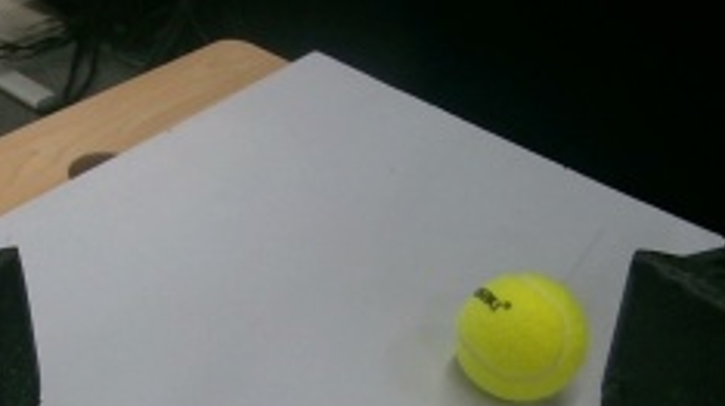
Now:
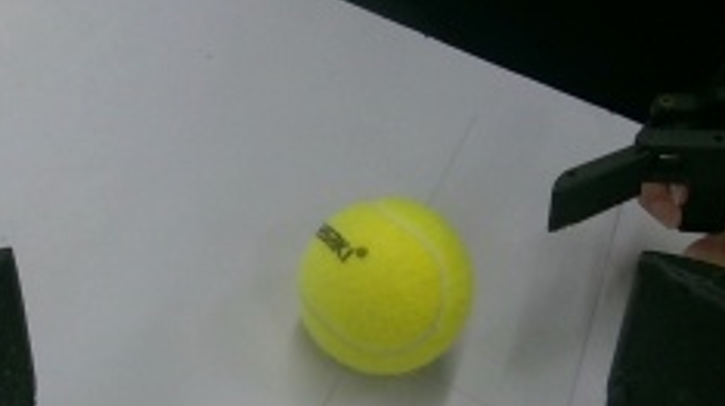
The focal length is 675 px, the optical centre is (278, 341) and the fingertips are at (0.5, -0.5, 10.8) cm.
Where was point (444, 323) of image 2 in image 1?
[564, 362]
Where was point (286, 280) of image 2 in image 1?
[446, 330]
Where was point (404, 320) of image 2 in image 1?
[534, 355]
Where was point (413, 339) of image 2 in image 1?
[540, 370]
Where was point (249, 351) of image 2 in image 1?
[413, 375]
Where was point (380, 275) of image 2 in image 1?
[519, 321]
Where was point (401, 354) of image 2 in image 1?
[530, 382]
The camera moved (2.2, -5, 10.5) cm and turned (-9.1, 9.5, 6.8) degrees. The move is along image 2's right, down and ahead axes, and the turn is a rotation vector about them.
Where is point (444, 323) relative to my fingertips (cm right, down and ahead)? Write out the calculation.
In image 1: (564, 362)
Lens distortion: small
With the camera's turn undone = (564, 362) rotated by (9.1, -9.5, -6.8) degrees = (436, 230)
Shift in y = 230 − 323 = -93 px
Pixels from centre = 230 − 341 = -111 px
Depth = (focal length × move down − pixels from centre × move ahead) ÷ shift = (675 × (-5) − (-111) × 10.5) ÷ (-93) = (-3375 − (-1165.5)) ÷ (-93) = -2209.5 ÷ (-93) = 23.8 cm
Right of the camera = (x − centre x) × depth ÷ focal length = (444 − 278) × 23.8 ÷ 675 = 5.9 cm
Down from the camera = (y − centre y) × depth ÷ focal length = (323 − 341) × 23.8 ÷ 675 = -0.6 cm
Offset = (right, down, depth) − fingertips = (5.9, -0.6, 23.8) − (0.5, -0.5, 10.8) = (5.4, -0.1, 13.0) cm
Between the fingers? no
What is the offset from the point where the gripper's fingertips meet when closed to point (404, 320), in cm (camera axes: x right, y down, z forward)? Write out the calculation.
In image 1: (534, 355)
Lens distortion: small
With the camera's turn undone = (534, 355) rotated by (9.1, -9.5, -6.8) degrees = (408, 226)
Shift in y = 226 − 320 = -94 px
Pixels from centre = 226 − 341 = -115 px
Depth = (focal length × move down − pixels from centre × move ahead) ÷ shift = (675 × (-5) − (-115) × 10.5) ÷ (-94) = (-3375 − (-1207.5)) ÷ (-94) = -2167.5 ÷ (-94) = 23.1 cm
Right of the camera = (x − centre x) × depth ÷ focal length = (404 − 278) × 23.1 ÷ 675 = 4.3 cm
Down from the camera = (y − centre y) × depth ÷ focal length = (320 − 341) × 23.1 ÷ 675 = -0.7 cm
Offset = (right, down, depth) − fingertips = (4.3, -0.7, 23.1) − (0.5, -0.5, 10.8) = (3.8, -0.2, 12.3) cm
Between the fingers? no
